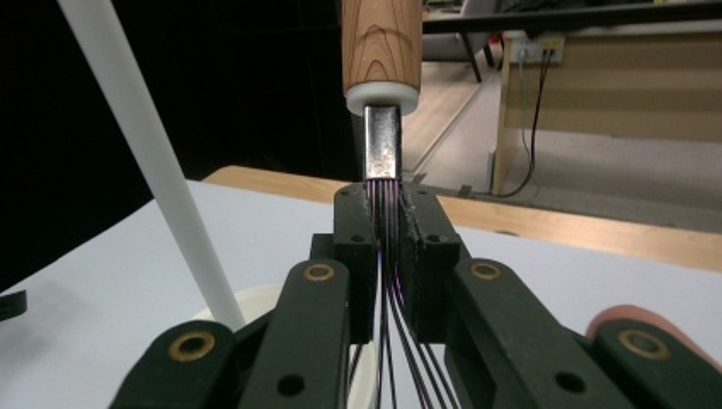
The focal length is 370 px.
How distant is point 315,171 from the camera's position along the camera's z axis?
1758 millimetres

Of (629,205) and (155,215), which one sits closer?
(155,215)

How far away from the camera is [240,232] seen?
512 millimetres

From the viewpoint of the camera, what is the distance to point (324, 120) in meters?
1.600

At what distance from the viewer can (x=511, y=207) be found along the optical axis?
0.501m

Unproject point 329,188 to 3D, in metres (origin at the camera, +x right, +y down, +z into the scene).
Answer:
(-0.049, -0.028, 0.602)

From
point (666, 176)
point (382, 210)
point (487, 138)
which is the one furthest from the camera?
point (487, 138)

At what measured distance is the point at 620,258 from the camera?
37.4 cm

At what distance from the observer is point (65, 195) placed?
108.7 cm

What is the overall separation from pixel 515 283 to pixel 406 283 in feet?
0.090

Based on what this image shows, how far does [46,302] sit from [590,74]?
5.098ft

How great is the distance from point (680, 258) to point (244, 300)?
18.10 inches

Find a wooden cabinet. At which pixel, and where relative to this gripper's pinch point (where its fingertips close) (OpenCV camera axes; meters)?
(615, 94), offset (0.874, -0.390, 1.151)

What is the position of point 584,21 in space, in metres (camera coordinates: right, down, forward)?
(0.546, -0.446, 0.887)

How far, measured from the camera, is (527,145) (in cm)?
190.6

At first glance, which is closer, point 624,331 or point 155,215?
point 624,331

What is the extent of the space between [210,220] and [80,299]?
18.1cm

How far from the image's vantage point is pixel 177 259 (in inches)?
19.21

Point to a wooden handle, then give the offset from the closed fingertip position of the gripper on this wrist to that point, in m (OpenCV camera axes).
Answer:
[383,45], offset (-0.002, -0.055, -0.005)
